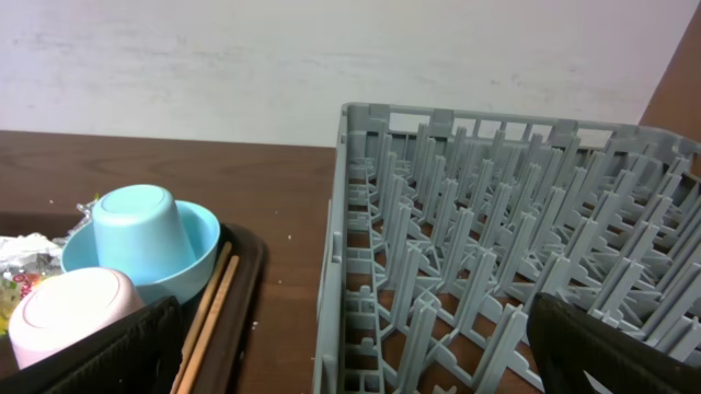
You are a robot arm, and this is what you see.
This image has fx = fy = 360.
Which way should I slide the picture under the crop box to centre the pale blue cup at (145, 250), right or left? Return JSON.
=> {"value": "right"}
To centre the light blue bowl at (181, 285) in the frame, would a left or right pan of the camera help? Return JSON.
=> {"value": "left"}
